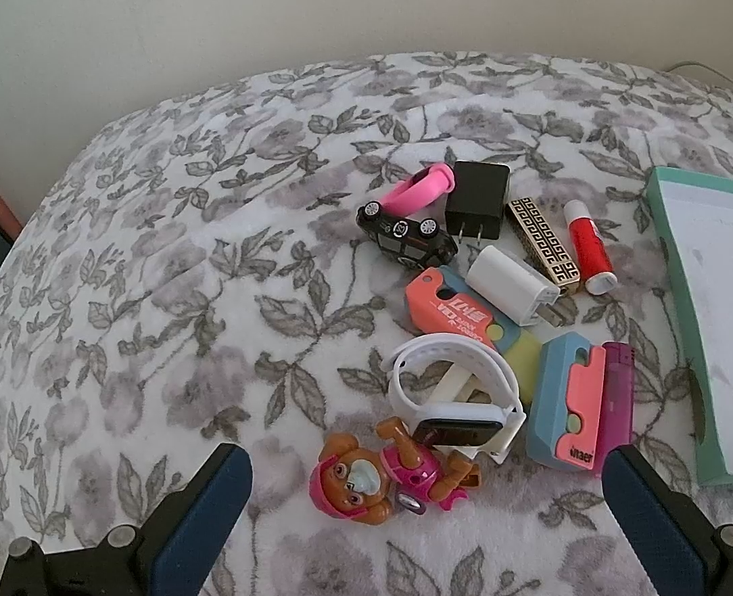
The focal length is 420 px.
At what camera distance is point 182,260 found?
33.9 cm

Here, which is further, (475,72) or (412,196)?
(475,72)

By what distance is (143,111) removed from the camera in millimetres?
632

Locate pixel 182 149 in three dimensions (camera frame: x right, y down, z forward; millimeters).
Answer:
(-242, -193, 479)

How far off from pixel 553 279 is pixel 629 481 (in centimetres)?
17.4

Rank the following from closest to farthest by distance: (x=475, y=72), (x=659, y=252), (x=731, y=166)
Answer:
(x=659, y=252)
(x=731, y=166)
(x=475, y=72)

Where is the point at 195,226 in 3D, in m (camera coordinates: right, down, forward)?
(-0.165, -0.070, 0.372)

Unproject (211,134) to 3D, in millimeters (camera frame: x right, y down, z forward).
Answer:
(-204, -210, 481)

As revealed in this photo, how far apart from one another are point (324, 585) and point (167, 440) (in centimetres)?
14.4

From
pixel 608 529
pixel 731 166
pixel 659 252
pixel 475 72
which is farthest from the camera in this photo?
pixel 475 72

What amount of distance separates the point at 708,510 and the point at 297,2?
0.70m

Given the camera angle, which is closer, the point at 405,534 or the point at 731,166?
the point at 405,534

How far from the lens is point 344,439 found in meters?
0.20

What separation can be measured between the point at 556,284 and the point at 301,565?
8.65 inches

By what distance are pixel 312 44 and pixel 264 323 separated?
0.46 metres

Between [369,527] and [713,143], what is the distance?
0.47 metres

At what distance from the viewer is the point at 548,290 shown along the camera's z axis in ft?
0.70

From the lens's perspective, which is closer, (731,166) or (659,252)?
(659,252)

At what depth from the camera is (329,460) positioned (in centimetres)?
19.0

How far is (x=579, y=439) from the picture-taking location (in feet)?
0.57

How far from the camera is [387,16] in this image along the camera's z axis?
0.48 m

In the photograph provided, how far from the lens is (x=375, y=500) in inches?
7.10

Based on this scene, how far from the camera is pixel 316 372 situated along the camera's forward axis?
25.4 cm
